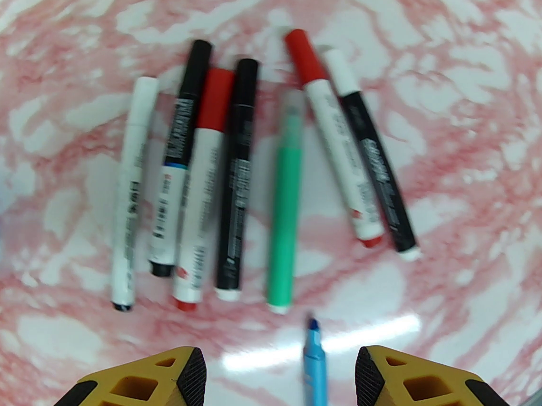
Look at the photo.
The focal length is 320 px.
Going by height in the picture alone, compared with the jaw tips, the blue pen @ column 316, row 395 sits lower.
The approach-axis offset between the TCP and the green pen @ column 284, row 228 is 9.5 centimetres.
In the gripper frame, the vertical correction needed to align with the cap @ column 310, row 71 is 7.0 centimetres up.
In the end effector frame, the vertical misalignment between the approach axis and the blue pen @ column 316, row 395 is 11.9 centimetres down.
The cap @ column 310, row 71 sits 15.7 centimetres from the gripper's fingertips.
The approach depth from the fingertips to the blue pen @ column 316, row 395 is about 4.5 centimetres.
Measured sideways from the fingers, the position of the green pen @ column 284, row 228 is 1.2 centimetres right.
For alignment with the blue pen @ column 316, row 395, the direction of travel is right.
